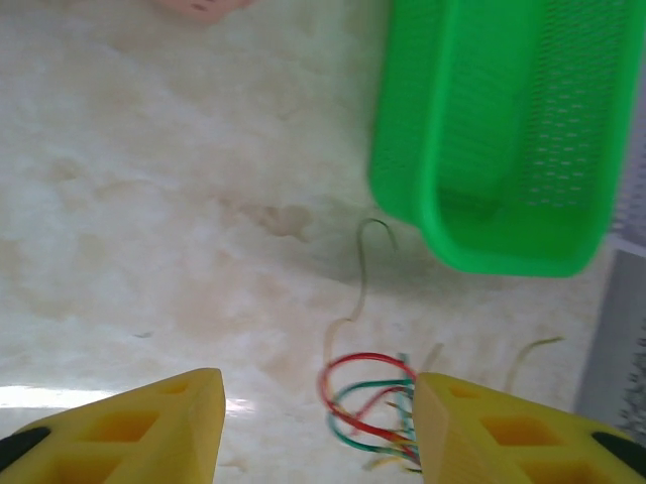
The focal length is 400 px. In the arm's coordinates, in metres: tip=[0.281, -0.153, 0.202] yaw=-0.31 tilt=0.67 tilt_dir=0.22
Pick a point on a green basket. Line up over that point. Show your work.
Green basket: at (503, 120)
Where the gripper would land: (147, 265)
Gap right in the image ≈ 0.358 m
Gap up in the image ≈ 0.123 m
Image right, in the arm's axes = (cos(yaw), sin(yaw)) = (cos(-0.31), sin(-0.31)) = (0.952, -0.305)
Image up, in the arm's axes = (-sin(yaw), cos(yaw)) = (0.305, 0.952)
Move = gap right * image right + gap up * image up = 0.358 * (0.952, -0.305) + 0.123 * (0.305, 0.952) = (0.378, 0.008) m
Goal = tip + move = (0.281, -0.153) + (0.378, 0.008) = (0.659, -0.145) m
Distance to move = sqrt(0.378^2 + 0.008^2) = 0.378 m
Lined up before moving (within 0.02 m)? 0.378 >= 0.02, so no
